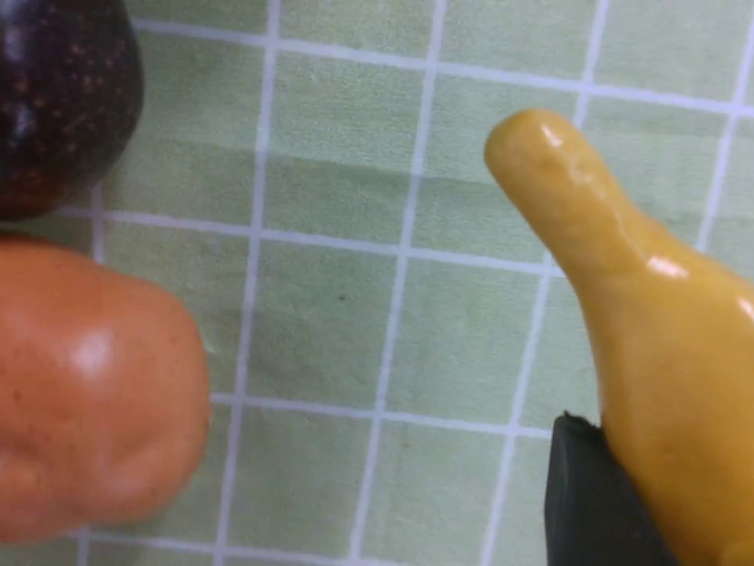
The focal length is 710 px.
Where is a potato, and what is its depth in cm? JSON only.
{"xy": [43, 386], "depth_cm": 13.9}
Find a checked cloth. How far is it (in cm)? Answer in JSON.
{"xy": [397, 330], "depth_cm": 19.9}
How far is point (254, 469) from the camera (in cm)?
20.7
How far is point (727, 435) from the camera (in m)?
0.087
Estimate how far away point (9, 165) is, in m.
0.136
